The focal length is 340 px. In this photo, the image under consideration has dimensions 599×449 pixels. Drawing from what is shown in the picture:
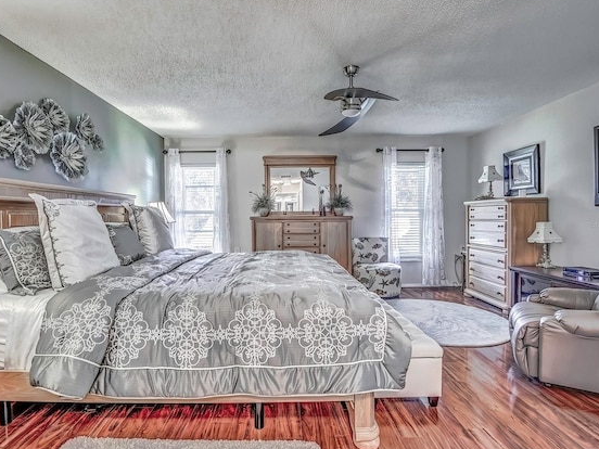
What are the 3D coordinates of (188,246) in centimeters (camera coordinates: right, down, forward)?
(-188, 37, 567)

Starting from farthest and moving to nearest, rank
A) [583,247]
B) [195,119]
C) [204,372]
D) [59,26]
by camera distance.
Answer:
[195,119] → [583,247] → [59,26] → [204,372]

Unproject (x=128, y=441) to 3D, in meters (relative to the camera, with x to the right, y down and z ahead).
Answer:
(-0.92, 1.17, 1.79)

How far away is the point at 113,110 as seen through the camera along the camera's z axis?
3.98 metres

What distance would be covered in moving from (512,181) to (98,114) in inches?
213

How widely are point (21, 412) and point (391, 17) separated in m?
3.46

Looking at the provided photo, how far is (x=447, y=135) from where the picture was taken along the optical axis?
5.91m

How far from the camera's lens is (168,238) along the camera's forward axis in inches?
145

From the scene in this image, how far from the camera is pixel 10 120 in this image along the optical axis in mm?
2441

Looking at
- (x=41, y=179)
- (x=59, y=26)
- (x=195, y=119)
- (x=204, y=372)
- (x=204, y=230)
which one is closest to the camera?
(x=204, y=372)

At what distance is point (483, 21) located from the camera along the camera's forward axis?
237 centimetres

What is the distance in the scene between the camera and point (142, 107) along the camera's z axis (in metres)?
4.02

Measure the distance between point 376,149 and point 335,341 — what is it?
4.61 meters

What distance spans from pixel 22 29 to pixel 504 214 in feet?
16.8

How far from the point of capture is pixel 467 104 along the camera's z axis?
4255mm

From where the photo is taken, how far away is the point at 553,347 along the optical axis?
249 centimetres

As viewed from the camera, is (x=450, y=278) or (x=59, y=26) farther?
(x=450, y=278)

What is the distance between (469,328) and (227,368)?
2.97 metres

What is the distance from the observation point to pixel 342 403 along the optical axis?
2248 mm

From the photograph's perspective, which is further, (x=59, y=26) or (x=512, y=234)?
(x=512, y=234)

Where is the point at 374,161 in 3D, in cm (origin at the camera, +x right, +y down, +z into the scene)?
(128, -109, 593)

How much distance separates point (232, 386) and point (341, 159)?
465cm

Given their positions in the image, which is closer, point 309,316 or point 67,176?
point 309,316
